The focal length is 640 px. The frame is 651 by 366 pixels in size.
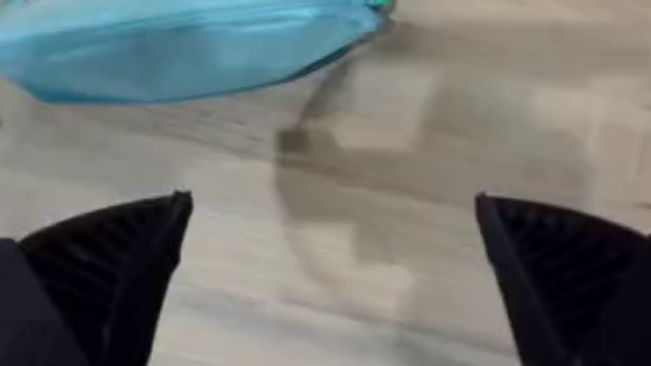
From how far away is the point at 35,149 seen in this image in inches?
16.76

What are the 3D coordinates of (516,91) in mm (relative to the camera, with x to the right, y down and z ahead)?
(122, -59, 405)

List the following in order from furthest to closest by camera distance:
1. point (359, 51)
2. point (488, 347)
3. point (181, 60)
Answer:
point (488, 347) > point (359, 51) > point (181, 60)

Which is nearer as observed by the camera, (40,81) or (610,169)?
(40,81)

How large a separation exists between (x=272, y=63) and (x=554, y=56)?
0.180m

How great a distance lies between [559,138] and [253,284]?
0.224 meters

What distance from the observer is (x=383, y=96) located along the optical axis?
0.410 m

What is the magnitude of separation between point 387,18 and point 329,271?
0.171 m

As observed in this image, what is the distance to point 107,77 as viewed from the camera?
35.7cm

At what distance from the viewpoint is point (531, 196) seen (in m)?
0.417

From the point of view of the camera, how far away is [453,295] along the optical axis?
1.413 ft

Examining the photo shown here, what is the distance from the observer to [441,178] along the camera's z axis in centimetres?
41.7

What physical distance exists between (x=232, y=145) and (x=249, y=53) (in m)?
0.083

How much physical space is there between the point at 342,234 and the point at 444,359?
112mm

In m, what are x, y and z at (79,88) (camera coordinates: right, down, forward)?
(-0.142, -0.055, 0.367)

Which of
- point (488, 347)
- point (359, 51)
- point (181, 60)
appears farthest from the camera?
point (488, 347)

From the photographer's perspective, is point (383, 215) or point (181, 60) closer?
point (181, 60)

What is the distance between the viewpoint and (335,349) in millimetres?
441

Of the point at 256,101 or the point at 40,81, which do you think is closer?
the point at 40,81

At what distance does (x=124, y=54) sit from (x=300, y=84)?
11.3 centimetres

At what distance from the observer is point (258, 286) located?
17.14 inches

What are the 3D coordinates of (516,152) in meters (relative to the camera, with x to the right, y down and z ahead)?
(0.124, -0.020, 0.412)

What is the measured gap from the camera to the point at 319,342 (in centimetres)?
44.0
